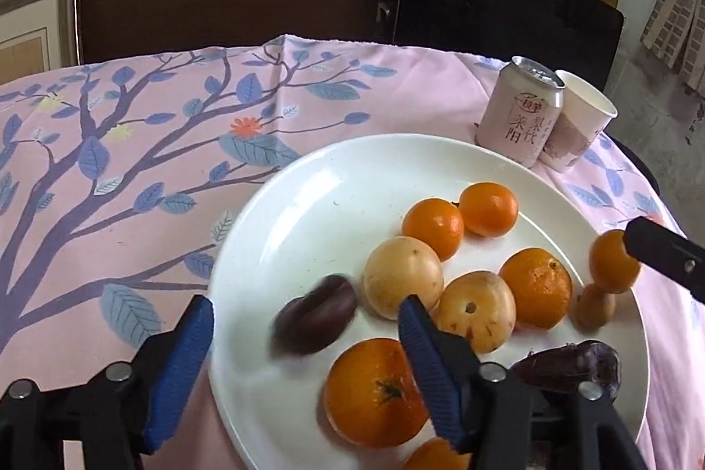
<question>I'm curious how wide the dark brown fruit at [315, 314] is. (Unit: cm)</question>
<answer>2.4</answer>
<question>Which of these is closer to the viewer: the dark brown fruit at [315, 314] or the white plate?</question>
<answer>dark brown fruit</answer>
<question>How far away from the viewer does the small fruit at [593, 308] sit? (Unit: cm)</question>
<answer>15.8</answer>
